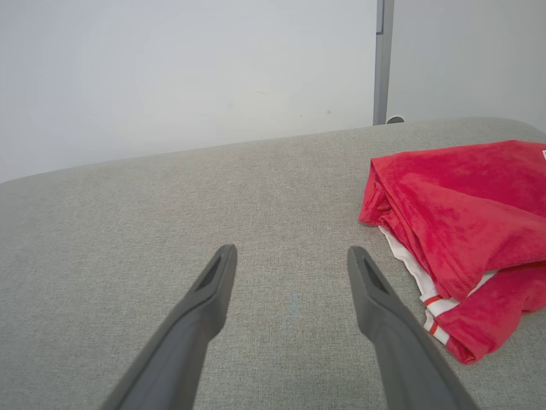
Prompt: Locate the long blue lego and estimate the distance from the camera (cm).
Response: There isn't a long blue lego in this view.

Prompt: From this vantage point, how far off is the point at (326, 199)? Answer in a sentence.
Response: By my estimate, the point at (326, 199) is 32.2 cm from the camera.

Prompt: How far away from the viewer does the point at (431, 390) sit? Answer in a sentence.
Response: The estimated depth of the point at (431, 390) from the camera is 5.6 cm.

